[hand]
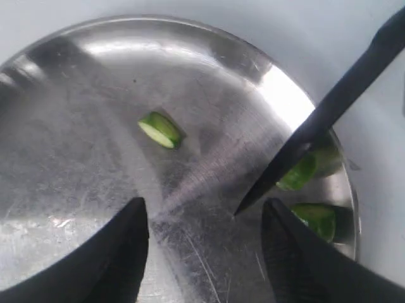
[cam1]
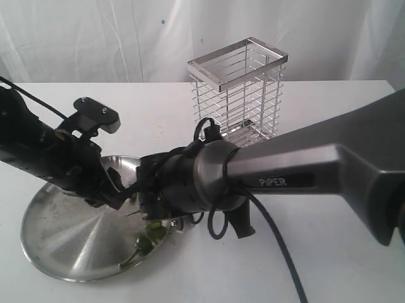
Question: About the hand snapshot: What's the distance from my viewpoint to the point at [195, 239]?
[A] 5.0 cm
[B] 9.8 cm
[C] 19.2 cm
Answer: [C]

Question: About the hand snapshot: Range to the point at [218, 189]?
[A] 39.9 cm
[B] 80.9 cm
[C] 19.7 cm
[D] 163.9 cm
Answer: [C]

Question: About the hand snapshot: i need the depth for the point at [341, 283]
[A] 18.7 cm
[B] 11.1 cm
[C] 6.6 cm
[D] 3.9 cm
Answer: [C]

